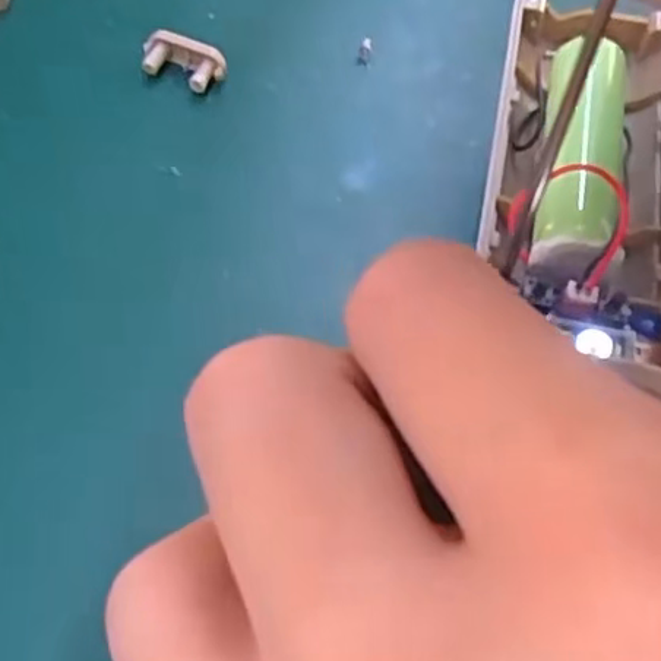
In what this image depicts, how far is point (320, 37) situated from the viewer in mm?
217

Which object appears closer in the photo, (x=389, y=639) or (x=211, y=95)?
(x=389, y=639)

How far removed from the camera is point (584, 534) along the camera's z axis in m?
0.059

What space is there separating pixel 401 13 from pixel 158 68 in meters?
0.064

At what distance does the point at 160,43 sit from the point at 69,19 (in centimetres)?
2.9

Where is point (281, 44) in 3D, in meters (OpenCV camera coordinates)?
(-0.012, -0.071, 0.216)

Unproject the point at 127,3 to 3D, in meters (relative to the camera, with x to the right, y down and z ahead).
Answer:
(-0.050, -0.081, 0.218)

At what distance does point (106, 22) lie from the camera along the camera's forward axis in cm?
21.4

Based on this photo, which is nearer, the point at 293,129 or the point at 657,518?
the point at 657,518

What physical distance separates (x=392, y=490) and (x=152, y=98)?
0.152 meters

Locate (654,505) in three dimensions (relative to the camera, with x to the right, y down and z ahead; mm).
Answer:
(23, 13, 60)

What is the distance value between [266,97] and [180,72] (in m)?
0.021

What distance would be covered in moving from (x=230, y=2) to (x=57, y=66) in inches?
1.86

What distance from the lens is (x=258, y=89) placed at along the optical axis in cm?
20.5

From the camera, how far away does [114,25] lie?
0.701 ft

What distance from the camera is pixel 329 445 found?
0.080 m

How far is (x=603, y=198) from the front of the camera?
0.139 meters

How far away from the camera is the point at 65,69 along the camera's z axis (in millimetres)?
206

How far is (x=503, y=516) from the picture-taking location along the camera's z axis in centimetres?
6.7

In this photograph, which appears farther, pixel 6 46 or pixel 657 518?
pixel 6 46
